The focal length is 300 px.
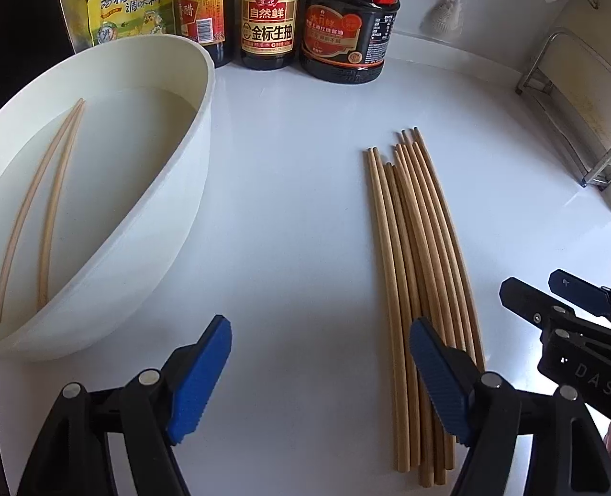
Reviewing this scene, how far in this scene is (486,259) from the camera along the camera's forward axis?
198mm

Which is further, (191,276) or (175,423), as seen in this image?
(191,276)

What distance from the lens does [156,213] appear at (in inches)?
4.42

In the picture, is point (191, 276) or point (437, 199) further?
point (437, 199)

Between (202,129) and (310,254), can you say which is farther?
(310,254)

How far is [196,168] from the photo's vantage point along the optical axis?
142 mm

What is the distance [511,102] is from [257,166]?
16.46 inches

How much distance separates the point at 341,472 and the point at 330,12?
0.36 m

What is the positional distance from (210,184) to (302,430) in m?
0.18

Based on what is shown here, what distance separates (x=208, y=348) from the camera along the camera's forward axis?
0.10m

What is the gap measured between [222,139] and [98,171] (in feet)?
0.36

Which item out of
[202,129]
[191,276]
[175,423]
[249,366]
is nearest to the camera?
[175,423]

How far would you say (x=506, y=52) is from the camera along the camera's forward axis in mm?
310

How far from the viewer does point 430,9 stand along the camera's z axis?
27.6 centimetres

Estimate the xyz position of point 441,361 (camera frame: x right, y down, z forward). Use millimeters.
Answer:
(45, 38, 85)

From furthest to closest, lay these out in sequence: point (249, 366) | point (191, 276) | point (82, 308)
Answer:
point (191, 276) > point (249, 366) > point (82, 308)

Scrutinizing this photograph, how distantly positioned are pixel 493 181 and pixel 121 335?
1.095 ft

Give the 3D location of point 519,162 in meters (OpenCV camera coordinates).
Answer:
(0.248, -0.099, 0.264)

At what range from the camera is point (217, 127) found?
0.786ft

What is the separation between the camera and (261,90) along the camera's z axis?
10.70 inches

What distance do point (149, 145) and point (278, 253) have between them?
13.3 cm

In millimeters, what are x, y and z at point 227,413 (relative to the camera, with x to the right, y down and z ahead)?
(-44, 91, 139)

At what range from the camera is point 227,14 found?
0.24m
